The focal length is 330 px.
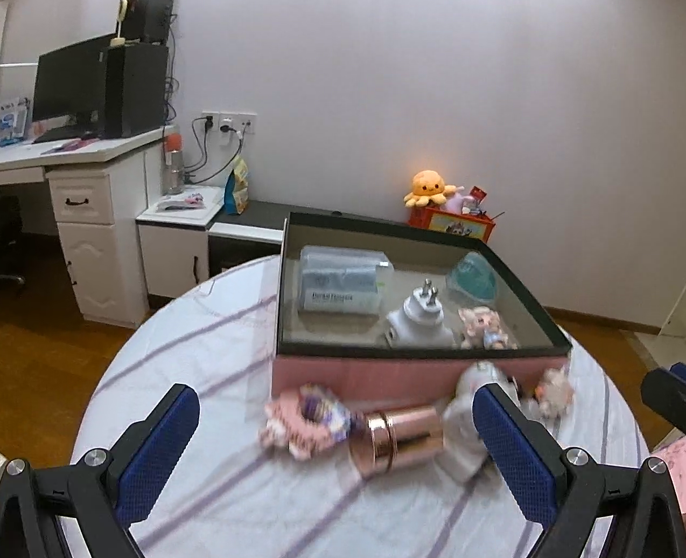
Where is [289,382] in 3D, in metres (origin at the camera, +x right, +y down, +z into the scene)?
(-0.038, 0.075, 0.231)

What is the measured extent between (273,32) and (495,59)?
945 mm

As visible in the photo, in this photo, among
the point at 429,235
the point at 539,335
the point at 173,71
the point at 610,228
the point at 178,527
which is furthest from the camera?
the point at 610,228

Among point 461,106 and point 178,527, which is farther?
point 461,106

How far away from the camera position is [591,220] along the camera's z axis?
1491 mm

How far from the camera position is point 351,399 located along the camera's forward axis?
0.25 metres

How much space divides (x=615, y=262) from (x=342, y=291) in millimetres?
2217

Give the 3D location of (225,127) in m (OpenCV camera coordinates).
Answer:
(-0.487, -0.641, 1.233)

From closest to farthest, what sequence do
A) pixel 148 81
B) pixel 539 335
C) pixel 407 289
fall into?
pixel 539 335 < pixel 407 289 < pixel 148 81

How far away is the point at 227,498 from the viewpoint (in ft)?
0.53

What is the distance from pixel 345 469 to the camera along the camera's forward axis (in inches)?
7.77

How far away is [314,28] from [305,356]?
4.435 ft

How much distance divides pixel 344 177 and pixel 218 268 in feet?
2.17

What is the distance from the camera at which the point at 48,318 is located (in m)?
1.06

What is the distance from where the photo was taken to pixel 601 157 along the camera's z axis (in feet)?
4.24

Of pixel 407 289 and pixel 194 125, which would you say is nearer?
pixel 407 289

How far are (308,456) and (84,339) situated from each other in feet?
4.42

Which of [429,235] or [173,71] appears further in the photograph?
[173,71]

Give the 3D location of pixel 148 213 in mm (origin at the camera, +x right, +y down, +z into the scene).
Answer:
(-738, -257, 1092)

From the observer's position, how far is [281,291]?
272mm

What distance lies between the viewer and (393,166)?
138.1cm

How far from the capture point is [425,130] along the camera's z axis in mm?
1297

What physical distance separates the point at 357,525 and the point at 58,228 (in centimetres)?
132.1
